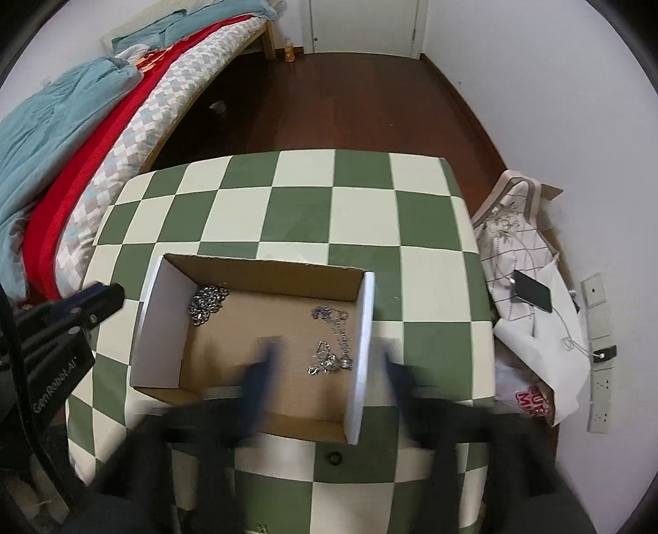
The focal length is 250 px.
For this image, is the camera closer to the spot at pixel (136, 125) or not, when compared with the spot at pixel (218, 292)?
nope
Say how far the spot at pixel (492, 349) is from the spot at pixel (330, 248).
0.21 metres
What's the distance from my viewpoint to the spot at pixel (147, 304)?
0.17 metres
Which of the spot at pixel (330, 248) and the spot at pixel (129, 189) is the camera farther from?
the spot at pixel (129, 189)
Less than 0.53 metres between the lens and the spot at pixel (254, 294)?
yep
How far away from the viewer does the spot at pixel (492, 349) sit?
0.22 metres
